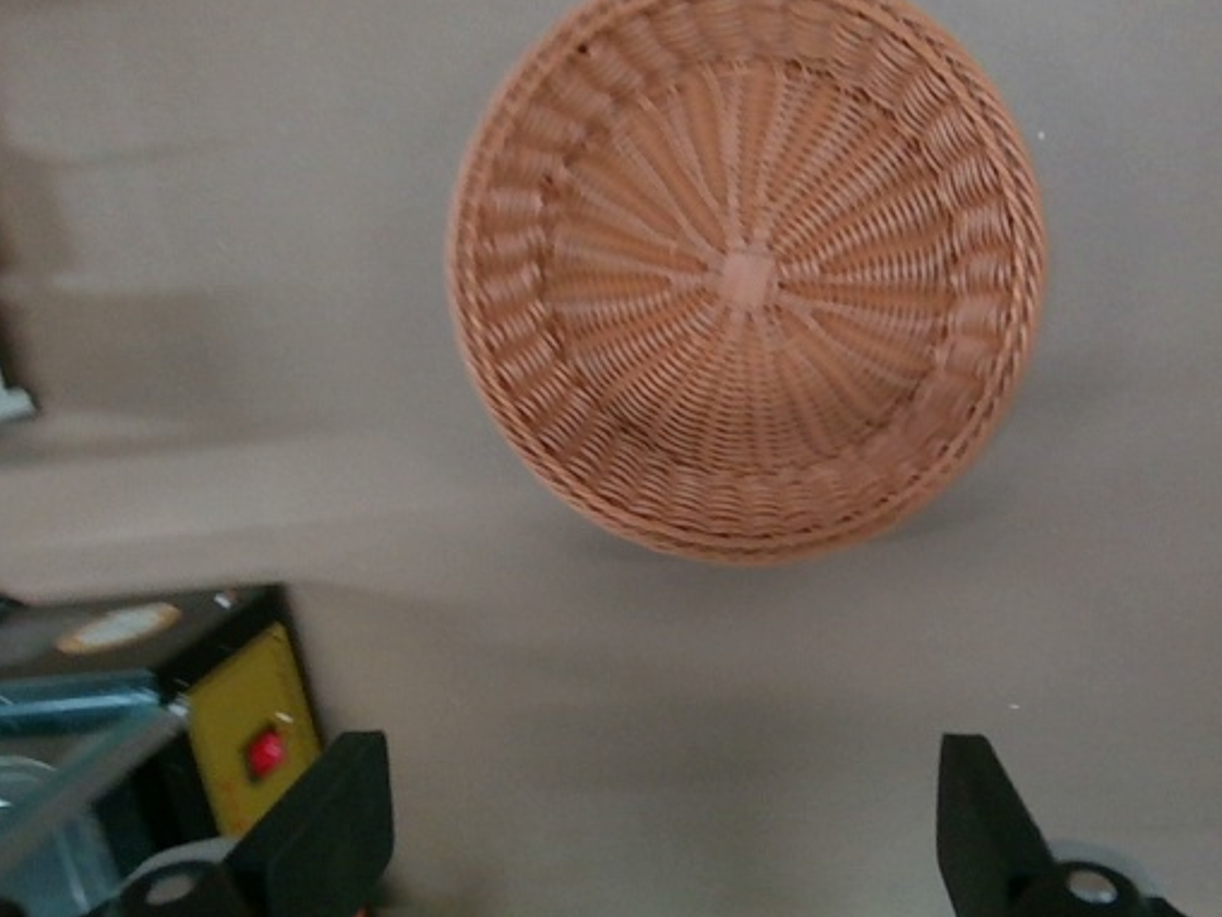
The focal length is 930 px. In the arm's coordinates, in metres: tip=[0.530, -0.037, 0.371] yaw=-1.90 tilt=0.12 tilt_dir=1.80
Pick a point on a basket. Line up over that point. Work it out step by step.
Basket: at (747, 258)
Going straight down, the gripper lands at: (783, 393)
Error right in the picture ≈ -0.020 m
Error up in the picture ≈ 0.073 m
Picture right, in the arm's axes = (cos(yaw), sin(yaw)) = (cos(-1.90), sin(-1.90)) = (-0.323, -0.946)
Picture up, in the arm's axes = (-sin(yaw), cos(yaw)) = (0.946, -0.323)
Move = error right · picture right + error up · picture up = -0.020 · (-0.323, -0.946) + 0.073 · (0.946, -0.323) = (0.076, -0.005) m
New position = tip + move = (0.530, -0.037) + (0.076, -0.005) = (0.606, -0.042) m
Length of the move = √(0.076² + (-0.005)²) = 0.076 m
Lined up already (within 0.02 m)? 0.076 ≥ 0.02, so no
